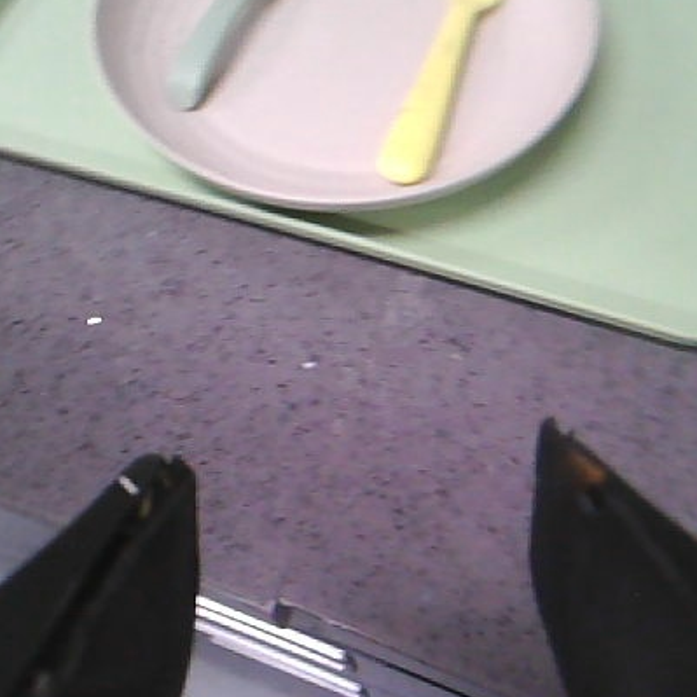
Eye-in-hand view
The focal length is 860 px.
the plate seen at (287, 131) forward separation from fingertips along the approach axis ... 28 cm.
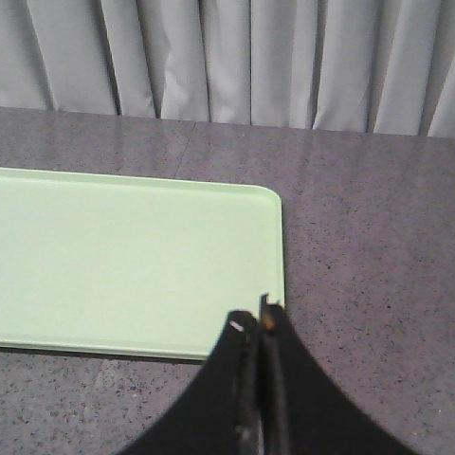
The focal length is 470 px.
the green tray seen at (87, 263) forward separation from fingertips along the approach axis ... 30 cm.
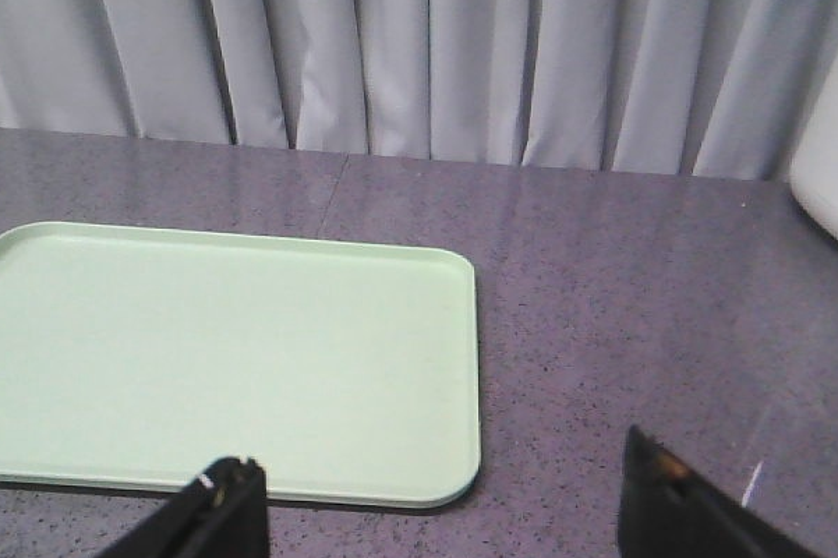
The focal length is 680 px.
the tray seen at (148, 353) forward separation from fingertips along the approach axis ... 31 cm.
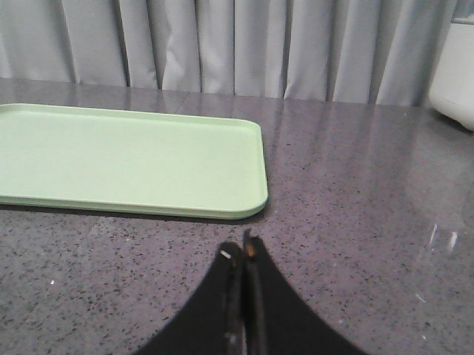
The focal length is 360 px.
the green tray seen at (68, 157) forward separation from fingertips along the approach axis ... 28 cm.
